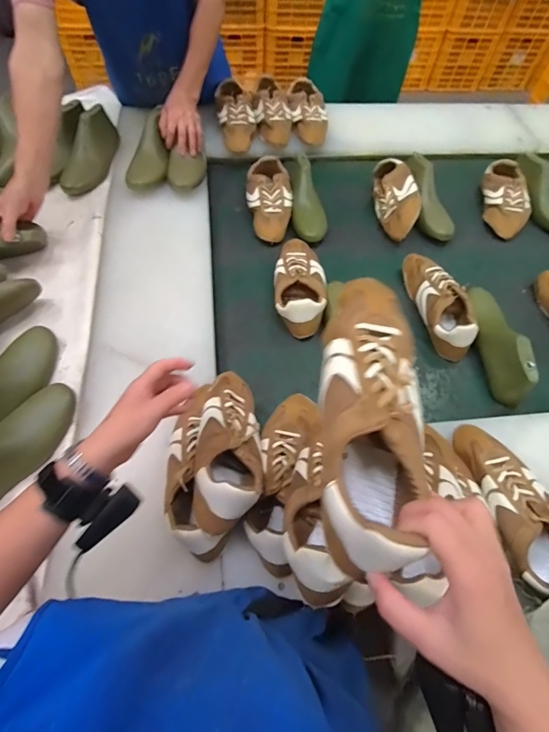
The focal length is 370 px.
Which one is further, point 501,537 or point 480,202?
point 480,202

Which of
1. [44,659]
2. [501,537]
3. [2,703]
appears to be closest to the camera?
[2,703]

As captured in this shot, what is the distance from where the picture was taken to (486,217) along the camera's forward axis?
1.01 metres

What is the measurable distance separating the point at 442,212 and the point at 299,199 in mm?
360

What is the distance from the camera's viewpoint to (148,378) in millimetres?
409

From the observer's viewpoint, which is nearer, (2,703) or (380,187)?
(2,703)

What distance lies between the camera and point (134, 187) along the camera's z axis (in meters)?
0.90

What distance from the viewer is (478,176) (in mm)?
1052

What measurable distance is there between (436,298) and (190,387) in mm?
600

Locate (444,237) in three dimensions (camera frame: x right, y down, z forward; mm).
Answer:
(429, -325, 937)

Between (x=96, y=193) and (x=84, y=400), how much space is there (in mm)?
561

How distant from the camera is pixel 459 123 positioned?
1164mm

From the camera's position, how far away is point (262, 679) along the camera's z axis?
252 millimetres

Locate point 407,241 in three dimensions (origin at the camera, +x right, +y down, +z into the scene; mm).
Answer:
(340, -320, 953)

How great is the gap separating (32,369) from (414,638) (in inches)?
26.70

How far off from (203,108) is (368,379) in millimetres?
1151

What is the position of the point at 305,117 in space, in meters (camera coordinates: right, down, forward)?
(0.090, -0.722, 1.079)

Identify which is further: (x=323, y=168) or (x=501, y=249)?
(x=323, y=168)

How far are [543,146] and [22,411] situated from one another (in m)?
1.55

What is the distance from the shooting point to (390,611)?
241 mm

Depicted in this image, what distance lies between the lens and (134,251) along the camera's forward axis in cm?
81.8

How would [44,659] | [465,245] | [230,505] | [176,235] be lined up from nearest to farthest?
[44,659] → [230,505] → [176,235] → [465,245]

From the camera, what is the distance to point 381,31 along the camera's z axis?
4.685ft
